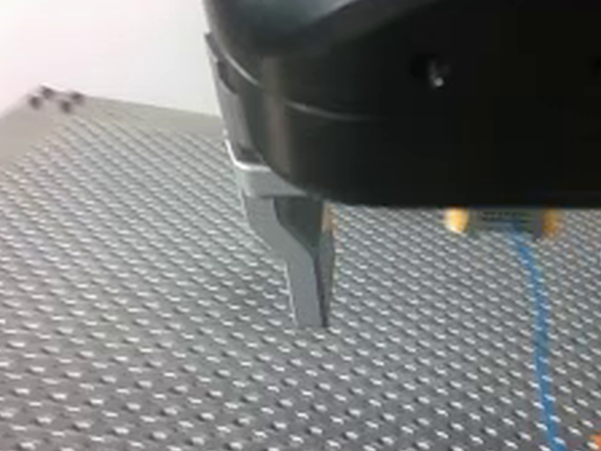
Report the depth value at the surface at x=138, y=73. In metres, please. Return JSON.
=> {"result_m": 1.374}
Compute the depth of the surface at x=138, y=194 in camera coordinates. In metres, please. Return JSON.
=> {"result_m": 0.698}
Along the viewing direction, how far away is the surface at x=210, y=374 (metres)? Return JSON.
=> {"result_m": 0.491}
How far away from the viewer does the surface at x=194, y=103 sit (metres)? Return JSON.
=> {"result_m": 1.384}
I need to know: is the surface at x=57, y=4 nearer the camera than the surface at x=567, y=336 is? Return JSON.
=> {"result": false}
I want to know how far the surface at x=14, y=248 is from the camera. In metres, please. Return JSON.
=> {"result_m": 0.605}
